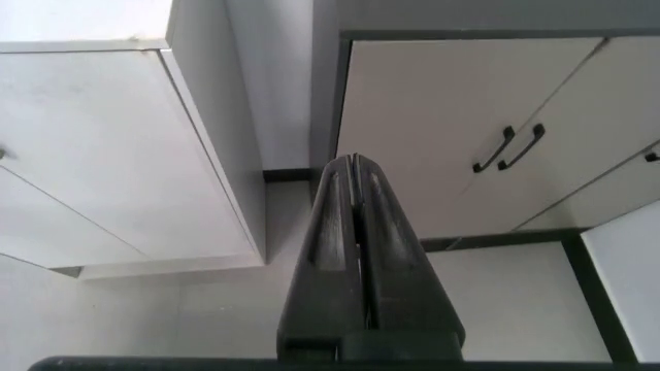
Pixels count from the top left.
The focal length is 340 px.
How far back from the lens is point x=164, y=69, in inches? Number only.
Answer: 15.3
